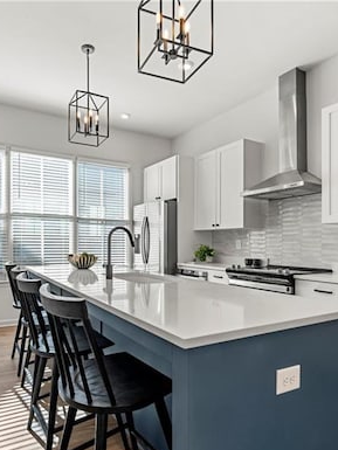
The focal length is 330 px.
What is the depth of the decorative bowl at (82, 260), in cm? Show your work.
Opposite edges: (67, 259), (97, 259)
Actual span ≈ 26.4 cm
Span in the image = 97 − 67 = 30 px
Depth = focal length × actual span ÷ span in the image = 330 × 26.4 ÷ 30 = 290.4 cm
